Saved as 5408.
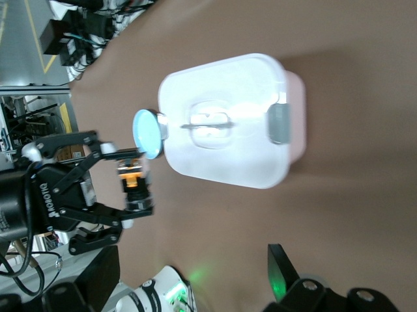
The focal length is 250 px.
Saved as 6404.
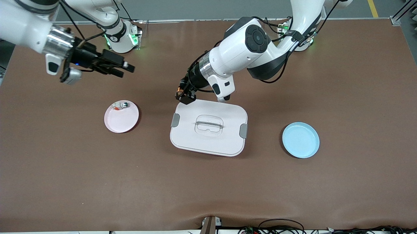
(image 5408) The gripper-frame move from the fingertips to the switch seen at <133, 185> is 7.5 centimetres to the left, 1.2 centimetres up and 12.8 centimetres forward.
